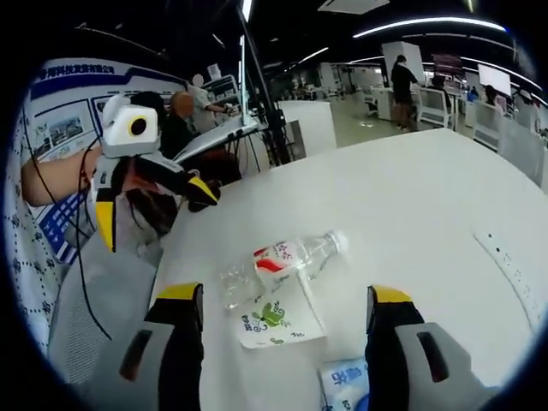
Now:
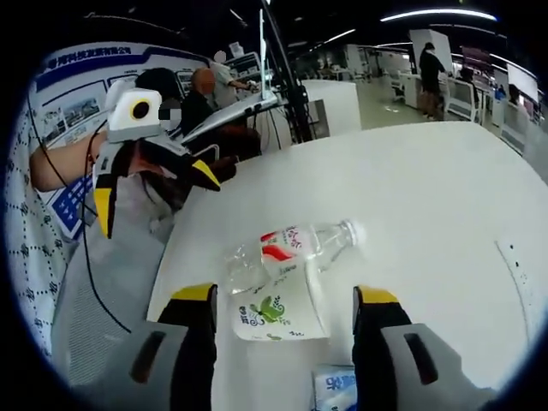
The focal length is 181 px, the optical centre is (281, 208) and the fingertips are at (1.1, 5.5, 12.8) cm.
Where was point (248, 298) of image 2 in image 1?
[249, 307]
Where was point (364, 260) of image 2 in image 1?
[349, 266]
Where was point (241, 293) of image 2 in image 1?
[241, 303]
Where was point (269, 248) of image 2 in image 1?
[262, 262]
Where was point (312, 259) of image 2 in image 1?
[303, 269]
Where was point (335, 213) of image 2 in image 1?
[318, 226]
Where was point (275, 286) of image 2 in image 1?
[273, 293]
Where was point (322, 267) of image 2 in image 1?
[311, 275]
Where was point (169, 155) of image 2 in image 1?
[165, 172]
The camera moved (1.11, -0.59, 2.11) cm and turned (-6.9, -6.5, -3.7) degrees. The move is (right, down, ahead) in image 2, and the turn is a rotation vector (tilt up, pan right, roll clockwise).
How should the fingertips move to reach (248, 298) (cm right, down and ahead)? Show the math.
Match in image 1: (249, 307)
Lens distortion: too large to triangulate
Depth ~ 14.3 cm
Right of the camera ~ -2.9 cm
Down from the camera ~ 7.9 cm
Offset = (right, down, depth) - fingertips = (-2.9, 7.9, 14.3) - (1.1, 5.5, 12.8) = (-4.0, 2.4, 1.5) cm
Between the fingers? no
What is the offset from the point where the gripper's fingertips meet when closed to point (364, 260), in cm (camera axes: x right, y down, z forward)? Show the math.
Match in image 1: (349, 266)
Lens distortion: small
Corrected for the turn = (349, 266) rotated by (6.9, 6.5, 3.7) degrees = (368, 250)
Shift in y = 250 - 260 = -10 px
Pixels from centre = 250 - 208 = 42 px
Depth = (focal length * move down - pixels from centre * move ahead) / shift = (181 * (-0.59) - 42 * 2.11) / (-10) = (-106.79 - 88.62) / (-10) = -195.41 / (-10) = 19.5 cm
Right of the camera ~ 9.9 cm
Down from the camera ~ 6.4 cm
Offset = (right, down, depth) - fingertips = (9.9, 6.4, 19.5) - (1.1, 5.5, 12.8) = (8.8, 0.9, 6.7) cm
Between the fingers? no
